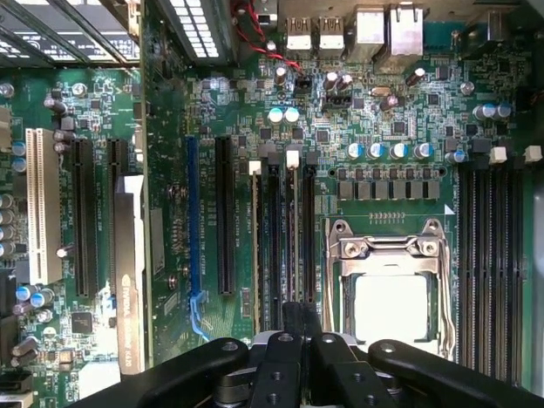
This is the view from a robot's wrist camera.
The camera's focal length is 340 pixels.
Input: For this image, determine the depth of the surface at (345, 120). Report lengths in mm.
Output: 203 millimeters or so.
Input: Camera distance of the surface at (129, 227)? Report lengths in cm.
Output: Estimated at 13.3 centimeters.
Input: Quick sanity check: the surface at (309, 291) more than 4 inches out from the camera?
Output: yes
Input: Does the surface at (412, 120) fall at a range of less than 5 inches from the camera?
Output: no
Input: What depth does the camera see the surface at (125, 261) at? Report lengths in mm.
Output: About 133 millimeters from the camera.
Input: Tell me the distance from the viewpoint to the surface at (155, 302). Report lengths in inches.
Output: About 5.4 inches from the camera.
